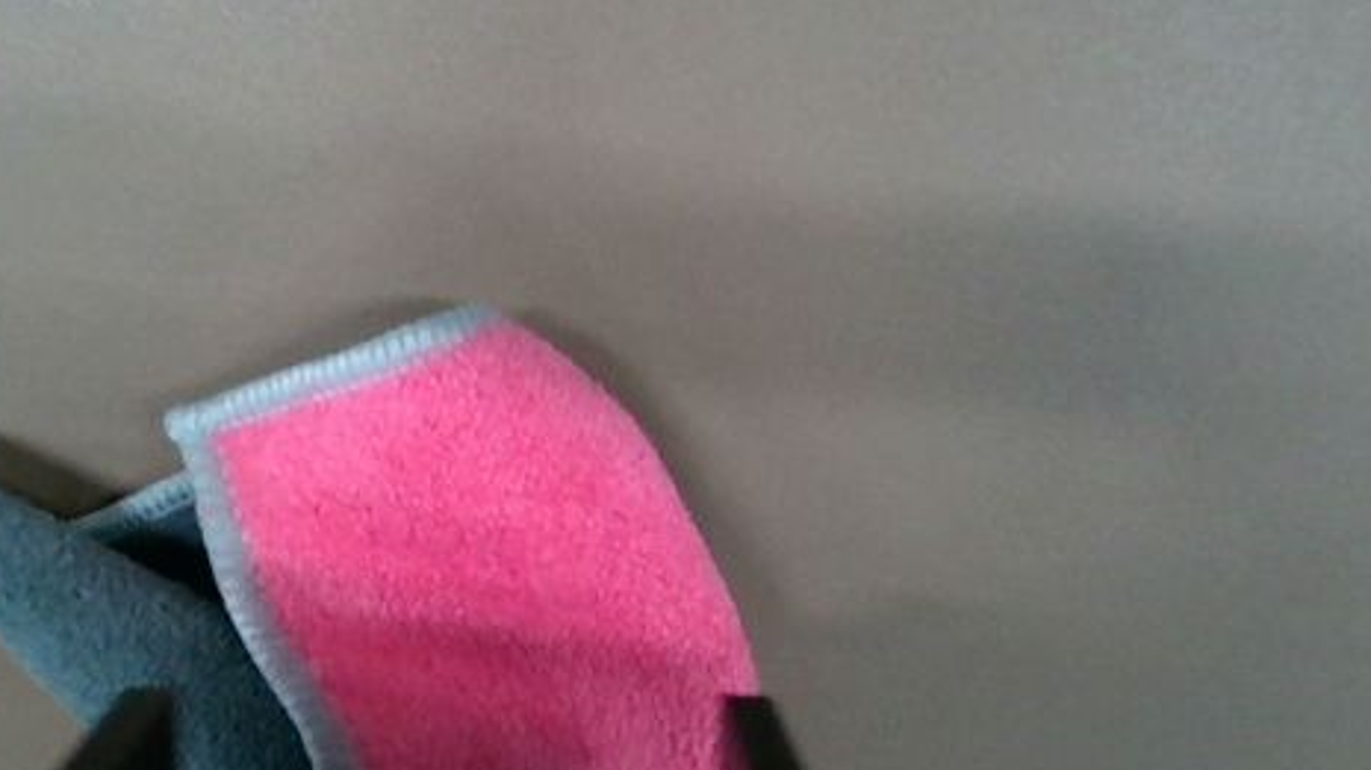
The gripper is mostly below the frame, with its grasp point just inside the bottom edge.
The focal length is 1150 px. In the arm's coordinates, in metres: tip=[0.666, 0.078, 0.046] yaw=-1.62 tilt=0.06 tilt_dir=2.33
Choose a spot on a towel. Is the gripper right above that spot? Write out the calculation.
Towel: at (470, 615)
Going straight down, the gripper lands at: (457, 738)
Offset right in the picture ≈ 0.000 m
Offset up in the picture ≈ 0.011 m
Picture right, in the arm's axes = (cos(yaw), sin(yaw)) = (cos(-1.62), sin(-1.62)) = (-0.049, -0.999)
Picture up, in the arm's axes = (-sin(yaw), cos(yaw)) = (0.999, -0.049)
Move = offset right × picture right + offset up × picture up = 0.000 × (-0.049, -0.999) + 0.011 × (0.999, -0.049) = (0.011, -0.001) m
Goal = tip + move = (0.666, 0.078) + (0.011, -0.001) = (0.677, 0.077) m
Distance to move = √(0.011² + (-0.001)²) = 0.011 m
Lined up (within 0.02 m)? 0.011 < 0.02, so yes
